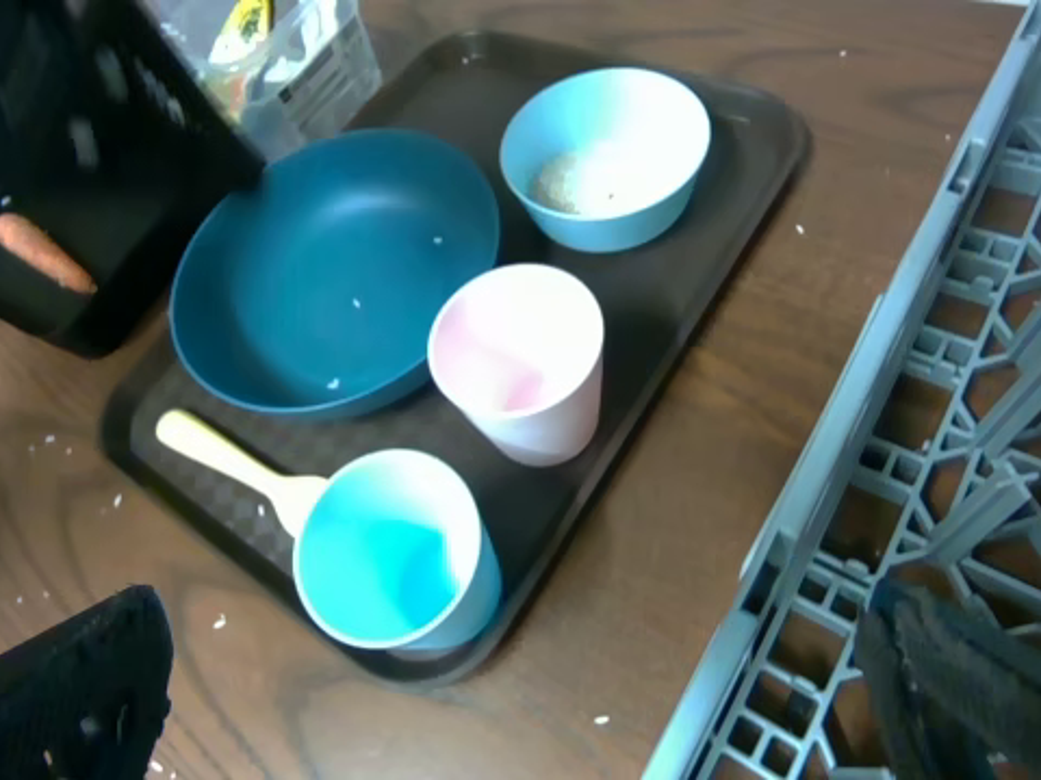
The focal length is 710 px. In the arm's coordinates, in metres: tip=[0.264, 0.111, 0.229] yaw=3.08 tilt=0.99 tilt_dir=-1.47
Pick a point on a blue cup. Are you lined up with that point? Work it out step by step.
Blue cup: at (400, 581)
Going straight down, the gripper lands at: (635, 757)
Error right in the image ≈ -0.104 m
Error up in the image ≈ 0.074 m
Image right, in the arm's axes = (cos(yaw), sin(yaw)) = (cos(3.08), sin(3.08)) = (-0.998, 0.062)
Image up, in the arm's axes = (-sin(yaw), cos(yaw)) = (-0.062, -0.998)
Move = error right × image right + error up × image up = -0.104 × (-0.998, 0.062) + 0.074 × (-0.062, -0.998) = (0.099, -0.080) m
New position = tip + move = (0.264, 0.111) + (0.099, -0.080) = (0.363, 0.031) m
Length of the move = √(0.099² + (-0.080)²) = 0.127 m
Lined up (within 0.02 m)? 0.127 ≥ 0.02, so no
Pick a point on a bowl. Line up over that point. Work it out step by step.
Bowl: at (606, 139)
Going straight down, the gripper lands at: (635, 757)
Error right in the image ≈ 0.014 m, after correcting for the viewing angle (in raw pixels, the point is left of the landing spot)
Error up in the image ≈ 0.345 m
Image right, in the arm's axes = (cos(yaw), sin(yaw)) = (cos(3.08), sin(3.08)) = (-0.998, 0.062)
Image up, in the arm's axes = (-sin(yaw), cos(yaw)) = (-0.062, -0.998)
Move = error right × image right + error up × image up = 0.014 × (-0.998, 0.062) + 0.345 × (-0.062, -0.998) = (-0.035, -0.343) m
New position = tip + move = (0.264, 0.111) + (-0.035, -0.343) = (0.229, -0.232) m
Length of the move = √((-0.035)² + (-0.343)²) = 0.345 m
Already lined up (within 0.02 m)? 0.345 ≥ 0.02, so no
